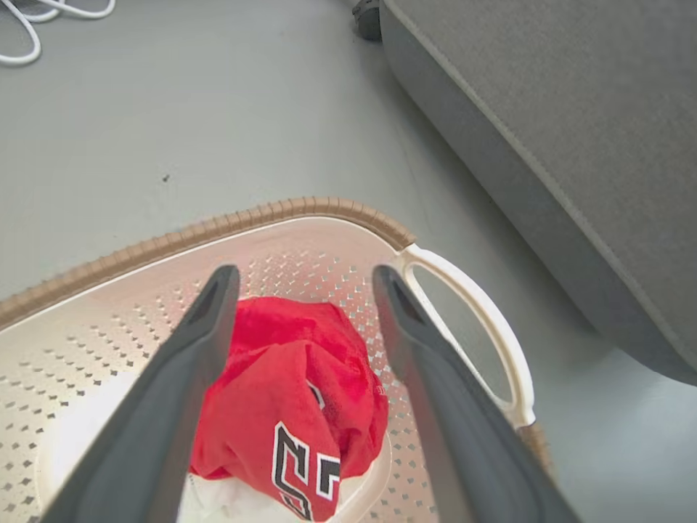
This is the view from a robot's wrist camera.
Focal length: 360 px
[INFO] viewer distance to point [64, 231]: 30.5 centimetres
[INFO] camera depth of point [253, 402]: 20.2 centimetres
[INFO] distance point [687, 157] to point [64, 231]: 50.0 centimetres
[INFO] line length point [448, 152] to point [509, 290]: 20.0 centimetres
